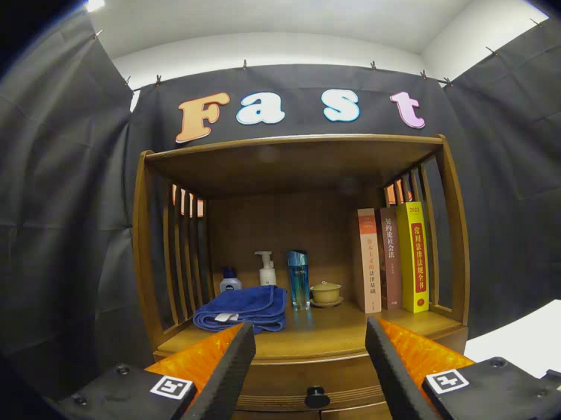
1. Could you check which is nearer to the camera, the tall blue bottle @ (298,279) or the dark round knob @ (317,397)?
The dark round knob is in front.
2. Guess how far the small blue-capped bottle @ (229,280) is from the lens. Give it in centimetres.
It's 66.1 centimeters away.
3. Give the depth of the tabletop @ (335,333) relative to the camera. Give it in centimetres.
Close to 40.0 centimeters.
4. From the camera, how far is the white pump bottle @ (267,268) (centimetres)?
67.1 centimeters from the camera.
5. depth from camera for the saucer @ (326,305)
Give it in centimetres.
Roughly 59.5 centimeters.
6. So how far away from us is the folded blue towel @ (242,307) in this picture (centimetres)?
Maybe 46.9 centimeters.
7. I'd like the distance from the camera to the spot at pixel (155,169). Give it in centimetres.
Depth: 46.1 centimeters.
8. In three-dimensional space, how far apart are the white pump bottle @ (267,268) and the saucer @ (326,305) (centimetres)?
It comes to 20.3 centimeters.
